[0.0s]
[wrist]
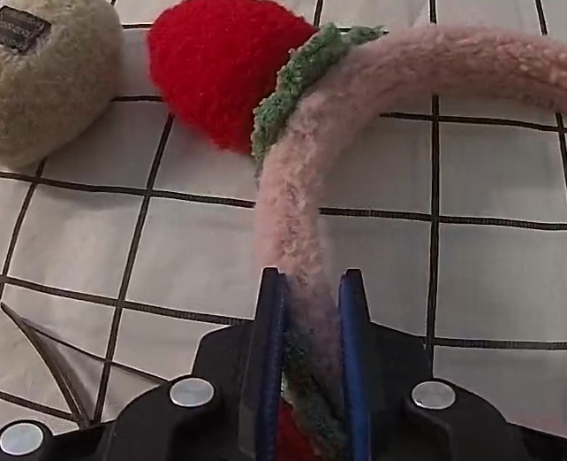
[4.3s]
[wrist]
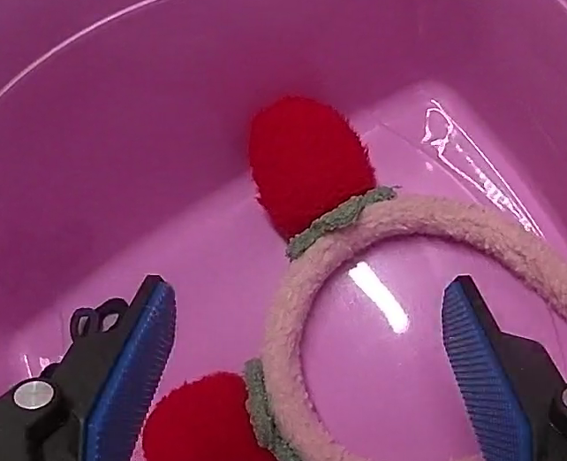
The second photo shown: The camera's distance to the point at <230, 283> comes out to 284 millimetres.
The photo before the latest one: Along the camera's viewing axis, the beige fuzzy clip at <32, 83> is 162 millimetres out.
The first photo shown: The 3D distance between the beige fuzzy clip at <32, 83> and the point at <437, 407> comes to 155 millimetres.
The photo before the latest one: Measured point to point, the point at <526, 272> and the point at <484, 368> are 33 millimetres apart.
